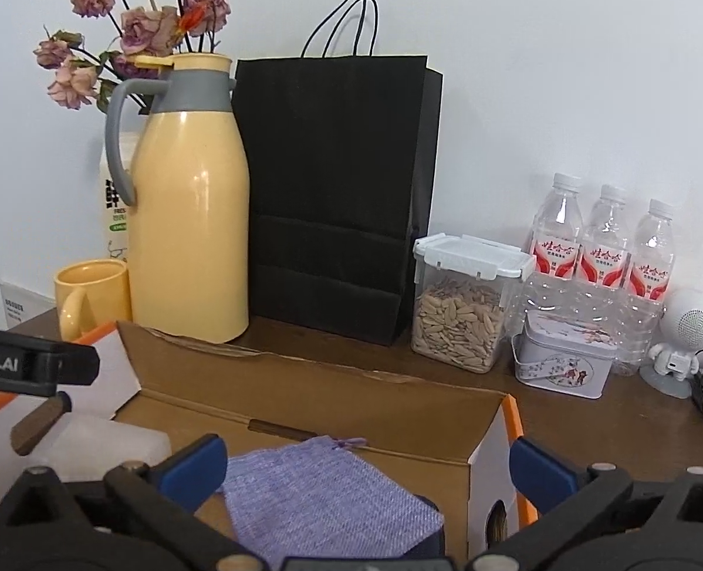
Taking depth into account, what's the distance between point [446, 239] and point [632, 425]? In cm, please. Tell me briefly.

The distance from point [446, 239] to point [632, 425] is 29.7 cm.

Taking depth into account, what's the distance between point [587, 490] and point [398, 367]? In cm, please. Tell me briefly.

The distance from point [587, 490] to point [398, 367] is 38.8 cm.

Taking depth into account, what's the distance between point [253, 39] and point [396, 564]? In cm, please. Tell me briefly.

The distance from point [253, 39] to point [396, 564] is 68.8 cm.

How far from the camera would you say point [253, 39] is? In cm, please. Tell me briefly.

Measured from the camera, point [253, 39] is 57.7 cm away.

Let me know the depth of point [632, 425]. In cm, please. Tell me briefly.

The z-distance from the camera to point [632, 425] is 37.1 cm.

